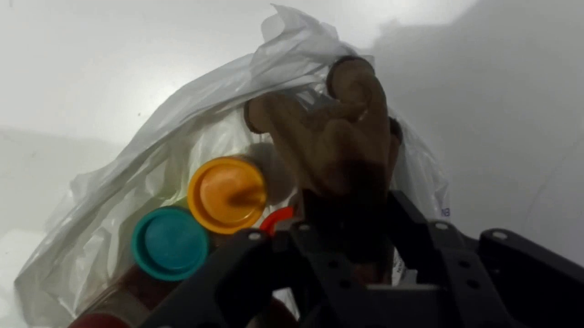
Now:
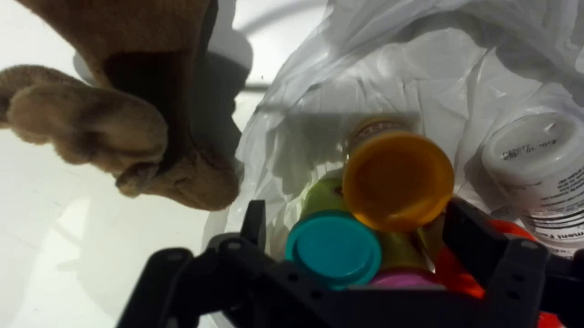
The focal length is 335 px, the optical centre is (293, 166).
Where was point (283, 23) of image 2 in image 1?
[193, 71]
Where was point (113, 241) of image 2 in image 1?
out of view
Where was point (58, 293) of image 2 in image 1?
out of view
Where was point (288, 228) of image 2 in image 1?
hidden
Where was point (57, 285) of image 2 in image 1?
out of view
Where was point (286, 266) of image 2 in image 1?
on the gripper
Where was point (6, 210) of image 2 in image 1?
out of view
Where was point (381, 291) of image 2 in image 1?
on the gripper
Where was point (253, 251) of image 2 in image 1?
on the gripper
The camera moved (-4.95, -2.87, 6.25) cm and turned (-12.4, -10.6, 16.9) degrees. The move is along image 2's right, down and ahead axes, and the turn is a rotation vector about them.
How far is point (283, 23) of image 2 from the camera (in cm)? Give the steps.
Match in image 1: (193, 71)
Lens distortion: small
Corrected for the turn = (193, 71) rotated by (12.4, 10.6, -16.9) degrees = (217, 20)
Parallax in x = 217 - 283 = -66 px
Pixels from centre = 217 - 293 = -76 px
Depth = (focal length · move right - pixels from centre · move ahead) / parallax = (335 · (-4.95) - (-76) · 6.25) / (-66) = (-1658.25 - (-475)) / (-66) = -1183.25 / (-66) = 17.9 cm
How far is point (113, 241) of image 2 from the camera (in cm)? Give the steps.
Match in image 1: out of view, so can't triangulate
Estimated depth ≈ 25.6 cm
